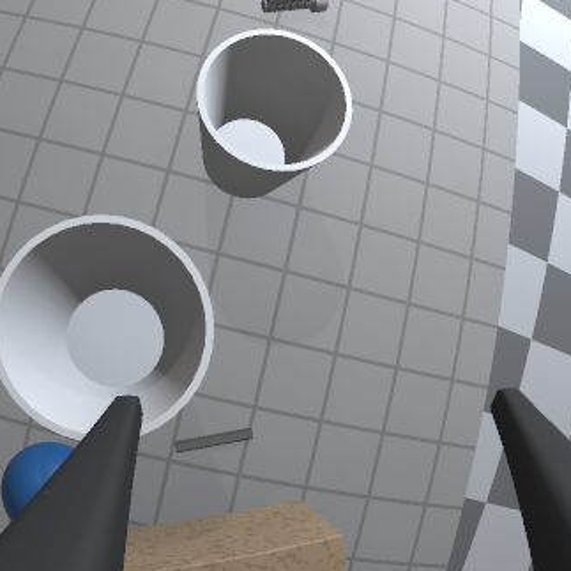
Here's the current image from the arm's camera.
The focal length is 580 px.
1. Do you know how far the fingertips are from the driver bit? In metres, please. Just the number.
0.203
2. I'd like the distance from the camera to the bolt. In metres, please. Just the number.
0.345
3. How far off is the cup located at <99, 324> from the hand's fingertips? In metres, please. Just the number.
0.213
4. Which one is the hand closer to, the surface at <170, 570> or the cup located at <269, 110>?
surface at <170, 570>
